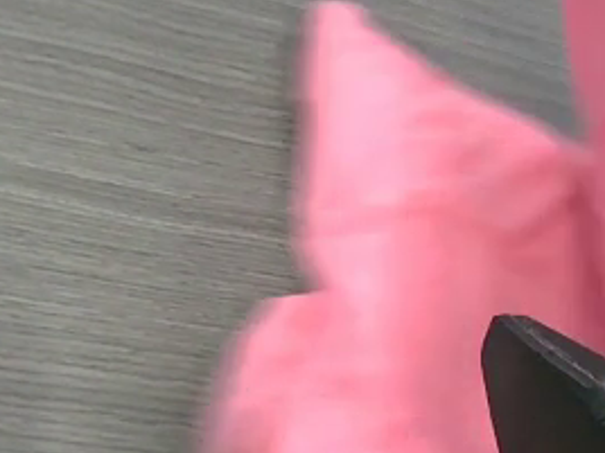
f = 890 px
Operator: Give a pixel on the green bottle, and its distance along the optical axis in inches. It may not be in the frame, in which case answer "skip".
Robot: skip
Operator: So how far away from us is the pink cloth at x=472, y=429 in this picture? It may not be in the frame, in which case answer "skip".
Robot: 11.6 in
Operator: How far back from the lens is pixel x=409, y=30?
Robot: 13.9 in
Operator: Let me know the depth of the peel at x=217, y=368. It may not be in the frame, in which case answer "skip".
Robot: skip
